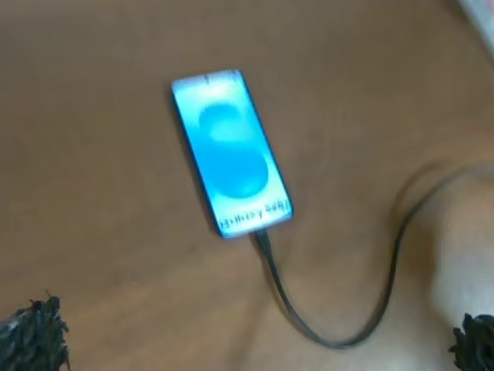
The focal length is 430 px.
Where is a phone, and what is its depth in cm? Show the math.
Pixel: (248, 201)
Opposite edges: (202, 76), (259, 228)
Size in the image = sqrt((259 - 202)**2 + (228 - 76)**2) = 162 px
Real size ~ 16.0 cm
Depth = focal length * real size / size in the image = 430 * 16.0 / 162 = 42.5 cm
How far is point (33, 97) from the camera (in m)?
0.385
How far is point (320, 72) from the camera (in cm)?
47.8
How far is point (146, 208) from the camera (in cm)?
38.0
